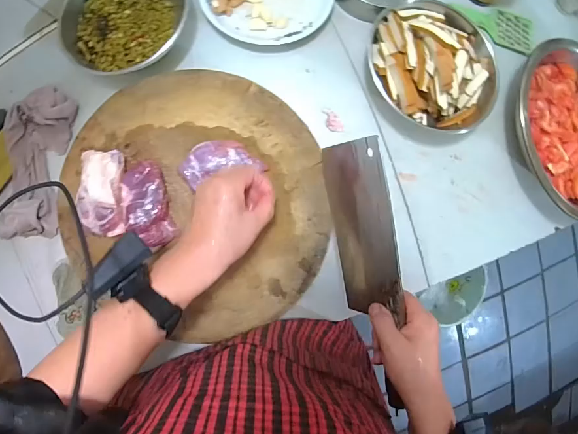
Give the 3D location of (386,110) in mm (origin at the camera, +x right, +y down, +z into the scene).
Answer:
(143, -155, 558)

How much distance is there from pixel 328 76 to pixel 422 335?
37.1 cm

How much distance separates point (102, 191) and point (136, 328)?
0.698 ft

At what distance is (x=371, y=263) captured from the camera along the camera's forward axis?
43.8cm

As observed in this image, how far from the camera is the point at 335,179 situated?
47.6 cm

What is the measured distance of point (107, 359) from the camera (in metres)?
0.304

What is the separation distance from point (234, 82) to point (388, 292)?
1.035 ft

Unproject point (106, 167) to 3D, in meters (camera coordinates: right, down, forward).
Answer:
(-0.228, -0.068, 0.472)

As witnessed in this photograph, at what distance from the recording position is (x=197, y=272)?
36.7 centimetres

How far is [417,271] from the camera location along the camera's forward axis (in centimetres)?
58.2

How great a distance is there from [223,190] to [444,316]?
97.7cm

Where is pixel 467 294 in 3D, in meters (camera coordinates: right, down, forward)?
(0.552, 0.215, 1.126)

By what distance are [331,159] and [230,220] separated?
0.154 metres

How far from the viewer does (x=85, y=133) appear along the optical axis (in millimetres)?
494

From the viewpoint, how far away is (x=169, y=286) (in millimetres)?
353

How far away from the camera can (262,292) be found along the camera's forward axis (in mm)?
517

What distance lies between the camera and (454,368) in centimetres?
145.8

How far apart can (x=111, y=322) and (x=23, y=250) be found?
37.5cm
